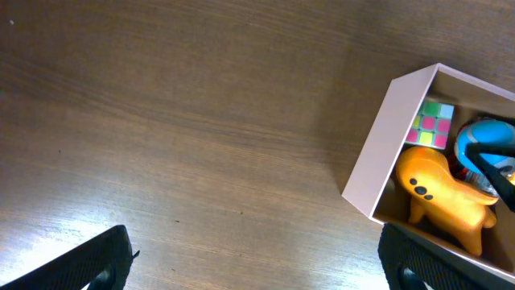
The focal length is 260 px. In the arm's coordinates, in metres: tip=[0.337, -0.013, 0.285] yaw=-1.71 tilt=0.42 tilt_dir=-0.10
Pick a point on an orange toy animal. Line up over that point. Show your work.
Orange toy animal: at (447, 200)
Spot straight below the gripper: (261, 161)
Gap right in the picture ≈ 0.234 m
Gap up in the picture ≈ -0.040 m
Picture right, in the arm's axes = (cos(yaw), sin(yaw)) = (cos(-1.71), sin(-1.71)) = (-0.139, -0.990)
Picture up, in the arm's axes = (-sin(yaw), cos(yaw)) = (0.990, -0.139)
Move = gap right × picture right + gap up × picture up = 0.234 × (-0.139, -0.990) + (-0.040) × (0.990, -0.139) = (-0.072, -0.226) m
New position = tip + move = (0.337, -0.013) + (-0.072, -0.226) = (0.265, -0.239) m
Distance to move = √((-0.072)² + (-0.226)²) = 0.237 m
Lined up already (within 0.02 m)? 0.237 ≥ 0.02, so no
